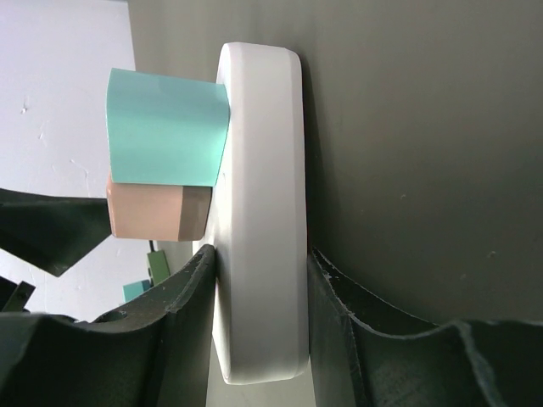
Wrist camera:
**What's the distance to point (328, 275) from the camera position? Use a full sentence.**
The range from the camera to point (328, 275) is 10.4cm.

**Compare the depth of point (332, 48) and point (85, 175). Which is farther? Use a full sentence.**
Between point (332, 48) and point (85, 175), the one lying at greater depth is point (85, 175).

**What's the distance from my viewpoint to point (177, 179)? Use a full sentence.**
The camera's distance to point (177, 179) comes out to 14.2cm.

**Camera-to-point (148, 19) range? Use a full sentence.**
The camera's distance to point (148, 19) comes out to 45.2cm.

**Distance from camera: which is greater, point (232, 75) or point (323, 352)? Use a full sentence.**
Given point (232, 75) and point (323, 352), the farther one from the lens is point (232, 75).

